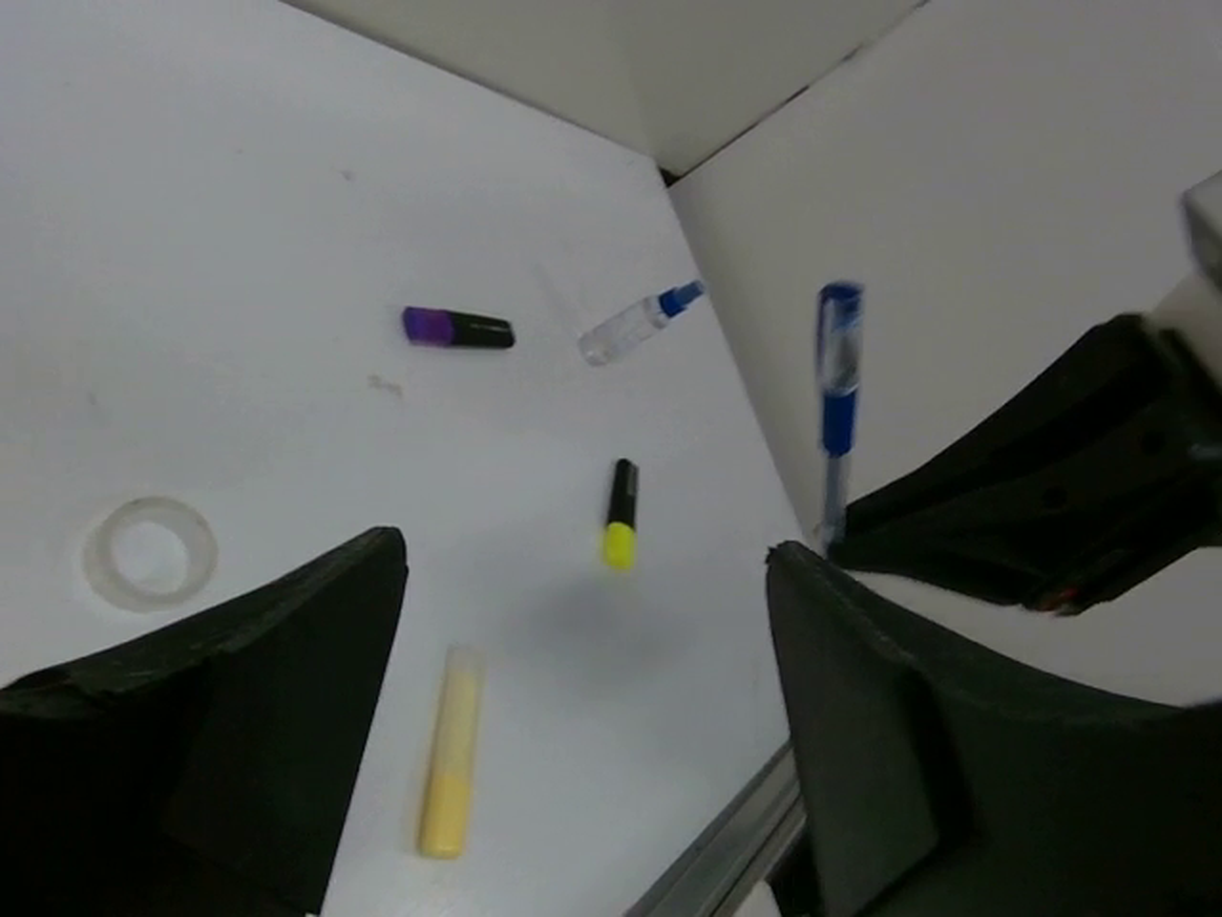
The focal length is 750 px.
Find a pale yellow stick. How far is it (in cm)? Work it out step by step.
Pixel: (451, 768)
Endpoints: (439, 856), (470, 648)
Apparent size = sqrt((470 - 439)^2 + (856 - 648)^2) = 210 px
Physical size: about 12.0 cm
Distance = focal length * physical size / apparent size = 750 * 12.0 / 210 = 42.9 cm
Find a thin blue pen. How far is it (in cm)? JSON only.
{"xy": [837, 329], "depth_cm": 19.3}
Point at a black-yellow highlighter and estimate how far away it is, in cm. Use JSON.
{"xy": [621, 514], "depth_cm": 63.1}
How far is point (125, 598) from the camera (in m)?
0.337
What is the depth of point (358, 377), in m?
0.483
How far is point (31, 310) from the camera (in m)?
0.348
